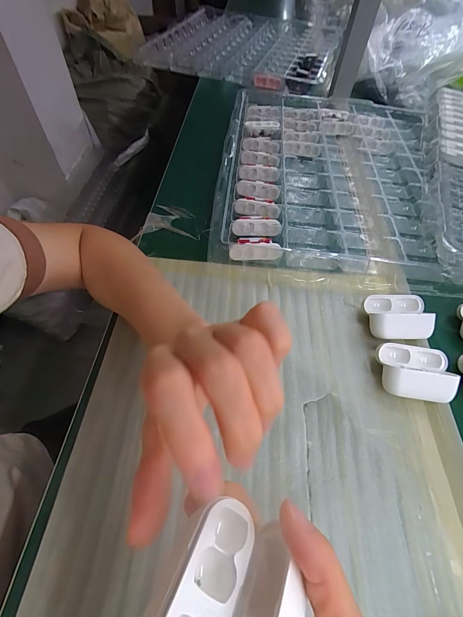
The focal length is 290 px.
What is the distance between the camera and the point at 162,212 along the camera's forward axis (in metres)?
0.41

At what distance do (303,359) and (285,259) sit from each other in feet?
0.43

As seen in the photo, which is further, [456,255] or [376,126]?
[376,126]

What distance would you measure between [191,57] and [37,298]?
895 millimetres

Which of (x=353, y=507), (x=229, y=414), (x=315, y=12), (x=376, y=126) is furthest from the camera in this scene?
(x=315, y=12)

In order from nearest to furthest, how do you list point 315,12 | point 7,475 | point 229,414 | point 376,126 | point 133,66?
point 229,414 → point 7,475 → point 376,126 → point 315,12 → point 133,66

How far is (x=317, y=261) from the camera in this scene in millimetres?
376

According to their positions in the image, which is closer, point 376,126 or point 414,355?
point 414,355

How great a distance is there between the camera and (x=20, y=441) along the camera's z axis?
1.347 ft

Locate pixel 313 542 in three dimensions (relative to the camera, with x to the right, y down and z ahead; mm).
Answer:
(27, 78, 97)

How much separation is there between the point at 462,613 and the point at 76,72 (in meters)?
1.82

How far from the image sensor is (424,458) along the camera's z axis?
0.25 metres

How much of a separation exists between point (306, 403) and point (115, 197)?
124.0cm

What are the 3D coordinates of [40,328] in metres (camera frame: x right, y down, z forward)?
(-0.714, 0.075, 1.096)

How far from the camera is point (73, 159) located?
3.499 ft

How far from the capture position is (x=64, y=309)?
107.3 centimetres

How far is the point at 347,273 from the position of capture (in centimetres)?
36.3

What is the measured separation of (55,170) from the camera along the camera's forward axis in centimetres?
103.8

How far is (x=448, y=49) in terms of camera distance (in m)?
0.61

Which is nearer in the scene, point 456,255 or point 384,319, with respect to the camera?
point 384,319

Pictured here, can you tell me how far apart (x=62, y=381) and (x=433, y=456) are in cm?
127.3

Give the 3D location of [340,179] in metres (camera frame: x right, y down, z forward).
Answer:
(0.174, -0.206, 0.468)

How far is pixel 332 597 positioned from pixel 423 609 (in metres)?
0.18
